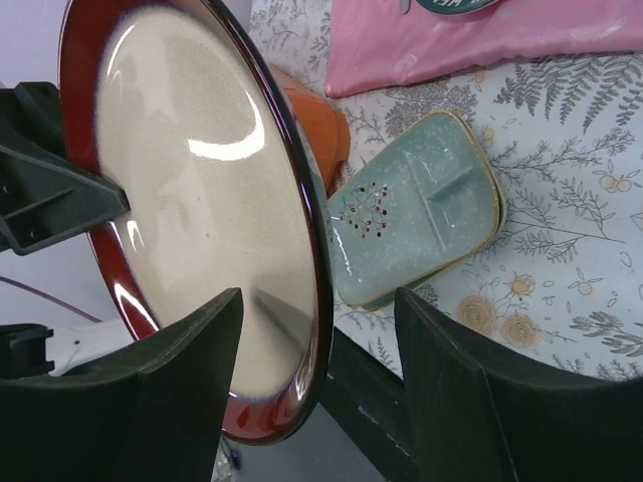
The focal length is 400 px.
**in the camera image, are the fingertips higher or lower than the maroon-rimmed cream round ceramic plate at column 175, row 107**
lower

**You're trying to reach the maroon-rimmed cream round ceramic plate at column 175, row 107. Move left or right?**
left

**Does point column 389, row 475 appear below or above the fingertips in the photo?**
below

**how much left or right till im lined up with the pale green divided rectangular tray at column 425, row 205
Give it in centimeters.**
9.8 right

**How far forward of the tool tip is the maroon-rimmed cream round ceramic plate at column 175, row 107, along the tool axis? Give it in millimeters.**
60

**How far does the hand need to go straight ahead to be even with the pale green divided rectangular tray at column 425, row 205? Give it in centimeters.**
18.7

